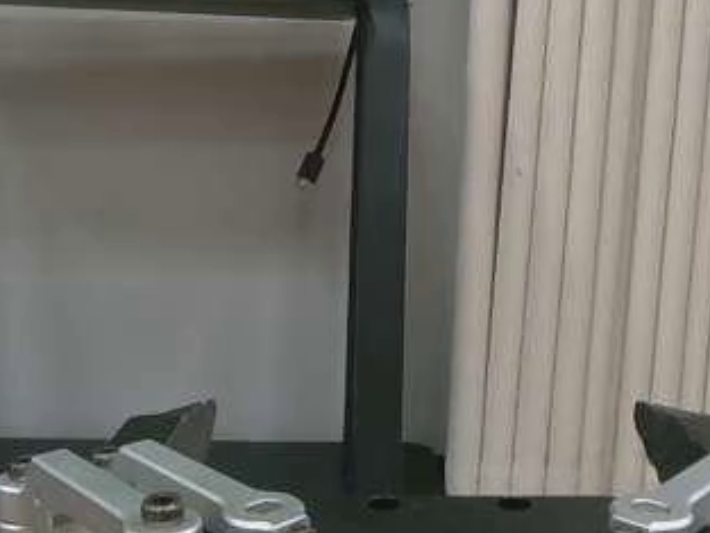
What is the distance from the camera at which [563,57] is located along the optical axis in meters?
0.829

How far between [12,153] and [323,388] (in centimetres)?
44.2

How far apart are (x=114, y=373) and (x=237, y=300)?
167 millimetres

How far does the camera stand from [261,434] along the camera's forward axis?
1070 millimetres

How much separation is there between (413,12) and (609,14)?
0.227 m

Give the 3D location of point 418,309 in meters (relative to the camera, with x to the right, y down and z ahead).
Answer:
(0.073, 0.048, 1.017)

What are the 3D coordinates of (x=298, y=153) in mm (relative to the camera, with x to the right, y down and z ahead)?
(-63, -128, 999)

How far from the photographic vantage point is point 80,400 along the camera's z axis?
3.470 ft

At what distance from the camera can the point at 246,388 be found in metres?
1.059

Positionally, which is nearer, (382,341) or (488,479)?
(382,341)

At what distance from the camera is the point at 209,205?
101.1cm

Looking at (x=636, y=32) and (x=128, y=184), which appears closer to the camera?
(x=636, y=32)

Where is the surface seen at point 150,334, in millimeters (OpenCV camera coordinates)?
(-235, 78, 1043)

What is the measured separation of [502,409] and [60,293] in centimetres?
51.4

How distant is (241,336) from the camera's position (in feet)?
3.430

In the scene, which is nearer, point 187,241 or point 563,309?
point 563,309

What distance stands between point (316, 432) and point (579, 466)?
12.45 inches

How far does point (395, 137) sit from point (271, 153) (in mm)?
287

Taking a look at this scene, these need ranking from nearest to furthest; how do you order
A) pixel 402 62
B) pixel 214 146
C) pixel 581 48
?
pixel 402 62 → pixel 581 48 → pixel 214 146

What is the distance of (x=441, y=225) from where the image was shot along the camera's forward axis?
996 mm

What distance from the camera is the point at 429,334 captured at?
1.022m

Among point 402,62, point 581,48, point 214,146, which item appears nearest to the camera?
point 402,62

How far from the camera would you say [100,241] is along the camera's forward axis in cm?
101.8
